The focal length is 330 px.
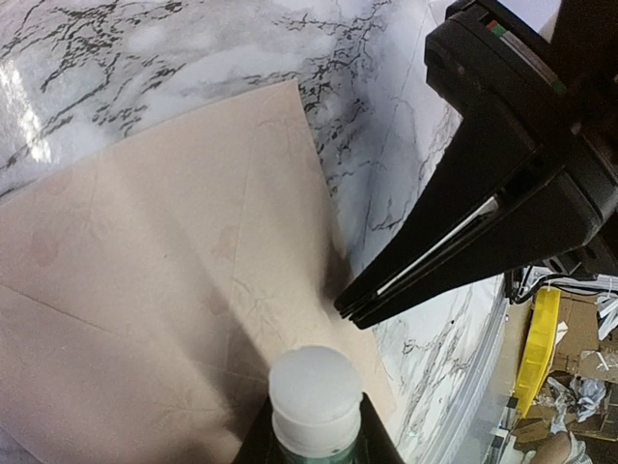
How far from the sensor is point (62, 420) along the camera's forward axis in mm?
50

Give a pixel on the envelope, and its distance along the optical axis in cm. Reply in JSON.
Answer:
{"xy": [164, 280], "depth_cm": 6.9}

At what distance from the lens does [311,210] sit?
10.2 cm

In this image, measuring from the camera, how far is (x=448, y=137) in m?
0.186

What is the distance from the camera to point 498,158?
2.82 inches

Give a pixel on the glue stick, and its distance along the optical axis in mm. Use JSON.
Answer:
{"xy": [315, 392], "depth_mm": 54}

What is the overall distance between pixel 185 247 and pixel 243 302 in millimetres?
23

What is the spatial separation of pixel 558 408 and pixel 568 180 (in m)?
3.538

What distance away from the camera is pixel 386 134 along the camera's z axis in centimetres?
13.3

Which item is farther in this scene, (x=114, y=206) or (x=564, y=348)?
(x=564, y=348)

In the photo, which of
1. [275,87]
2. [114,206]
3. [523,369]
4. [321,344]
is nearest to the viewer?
[114,206]

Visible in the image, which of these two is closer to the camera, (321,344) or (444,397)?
(321,344)

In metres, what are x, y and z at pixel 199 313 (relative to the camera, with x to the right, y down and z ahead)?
(-0.029, 0.019, 0.076)

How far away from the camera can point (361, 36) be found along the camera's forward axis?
0.118m

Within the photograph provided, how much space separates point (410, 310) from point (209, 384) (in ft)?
0.366

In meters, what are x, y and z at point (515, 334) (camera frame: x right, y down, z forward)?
(0.349, 0.167, 0.479)

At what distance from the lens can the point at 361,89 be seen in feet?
0.392

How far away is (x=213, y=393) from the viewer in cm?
7.9

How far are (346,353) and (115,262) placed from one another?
0.292 feet
